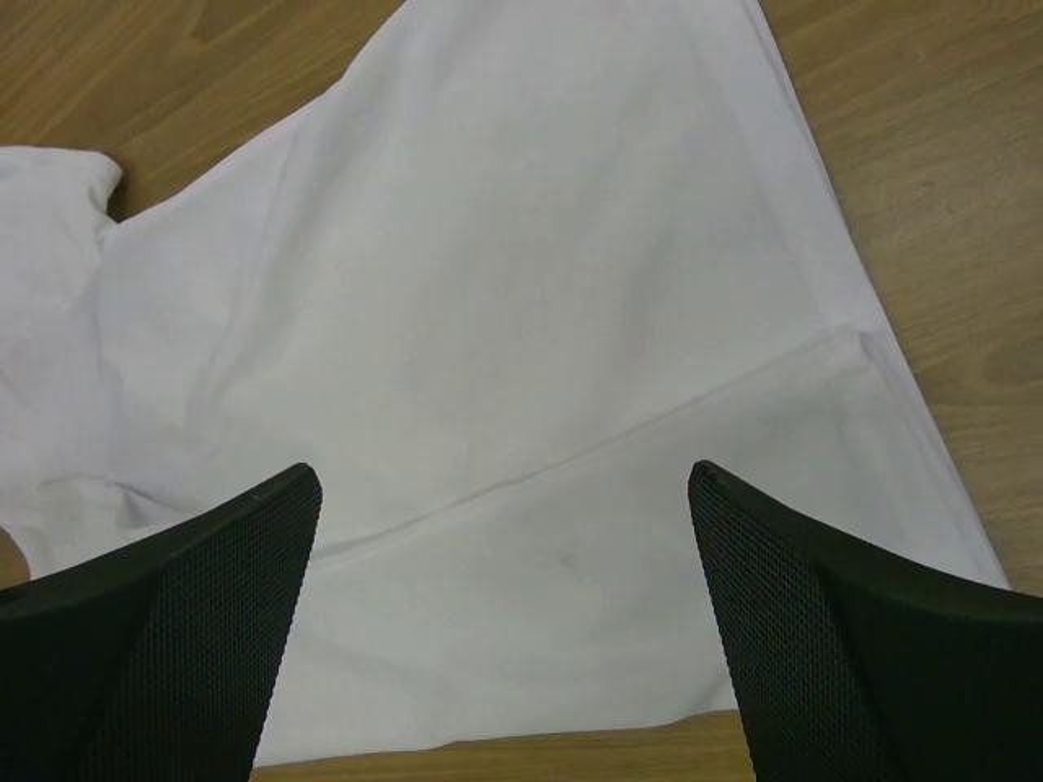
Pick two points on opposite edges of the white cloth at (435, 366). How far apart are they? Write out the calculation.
Real size ≈ 32.0 cm
Edges: (335, 87), (566, 729)
Size in pixels = √((566 − 335)² + (729 − 87)²) = 682 px
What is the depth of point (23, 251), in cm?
43.2
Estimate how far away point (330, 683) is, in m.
0.346
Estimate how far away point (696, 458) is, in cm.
25.1
